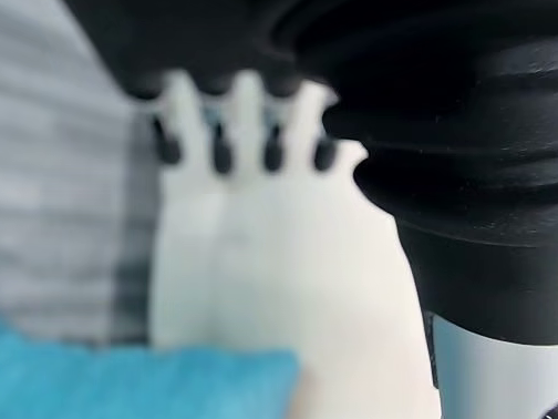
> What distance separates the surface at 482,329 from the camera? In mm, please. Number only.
74
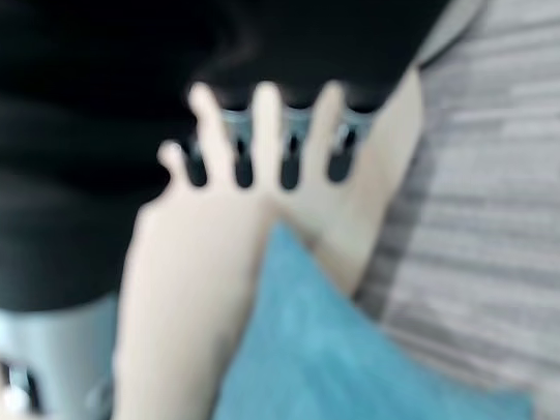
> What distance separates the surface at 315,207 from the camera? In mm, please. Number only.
439
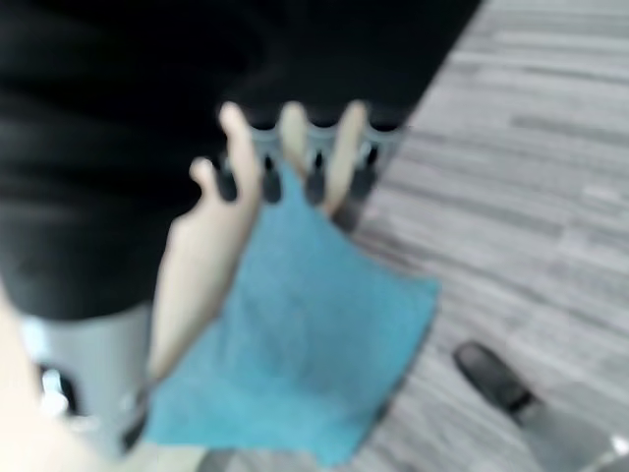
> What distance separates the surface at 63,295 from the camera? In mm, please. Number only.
103
